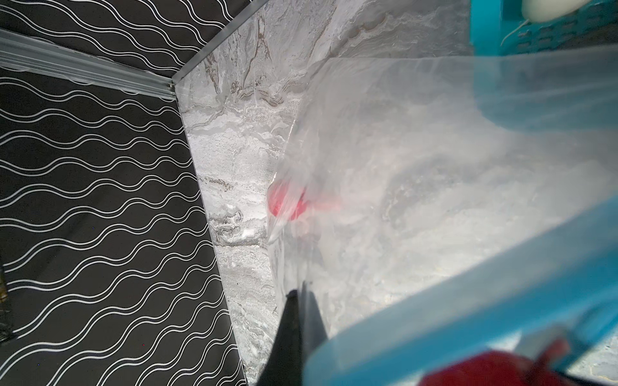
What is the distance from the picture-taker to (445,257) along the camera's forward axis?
10.55 inches

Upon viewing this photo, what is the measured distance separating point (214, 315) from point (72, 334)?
0.805 feet

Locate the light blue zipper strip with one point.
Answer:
[468, 284]

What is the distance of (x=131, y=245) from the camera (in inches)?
16.15

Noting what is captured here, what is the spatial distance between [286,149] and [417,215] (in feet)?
0.71

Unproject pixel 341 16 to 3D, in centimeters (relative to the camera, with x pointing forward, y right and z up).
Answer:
(30.0, 5.3, 21.3)

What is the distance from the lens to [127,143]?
45.0 centimetres

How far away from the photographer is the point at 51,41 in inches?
14.18

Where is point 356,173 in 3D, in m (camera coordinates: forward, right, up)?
(0.311, 0.076, 0.010)

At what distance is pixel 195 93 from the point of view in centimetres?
45.9

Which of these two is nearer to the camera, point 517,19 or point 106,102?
point 517,19

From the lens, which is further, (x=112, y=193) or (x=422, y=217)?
(x=112, y=193)

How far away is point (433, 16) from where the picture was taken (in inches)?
9.85

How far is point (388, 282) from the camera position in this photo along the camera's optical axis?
30.5cm

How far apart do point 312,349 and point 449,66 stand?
0.983ft

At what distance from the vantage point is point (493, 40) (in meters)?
0.15

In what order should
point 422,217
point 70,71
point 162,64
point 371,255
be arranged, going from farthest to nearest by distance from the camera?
1. point 162,64
2. point 70,71
3. point 371,255
4. point 422,217

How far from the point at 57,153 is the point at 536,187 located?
2.191ft
